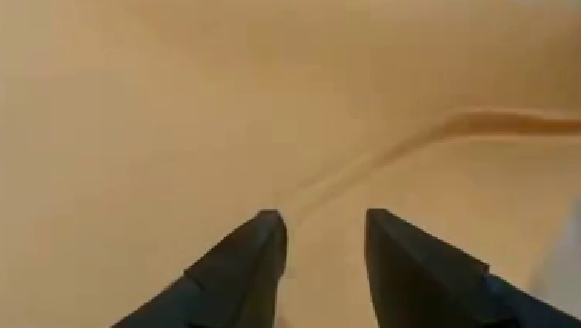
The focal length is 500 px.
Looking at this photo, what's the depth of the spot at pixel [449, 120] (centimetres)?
About 27.4 cm.

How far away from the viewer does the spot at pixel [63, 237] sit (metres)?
About 0.179 m.

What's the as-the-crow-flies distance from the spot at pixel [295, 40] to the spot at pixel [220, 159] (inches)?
About 3.1 in.

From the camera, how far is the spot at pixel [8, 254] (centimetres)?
About 17.1 cm.

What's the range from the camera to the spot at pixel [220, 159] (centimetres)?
About 21.4 cm.

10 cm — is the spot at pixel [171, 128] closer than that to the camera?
No.

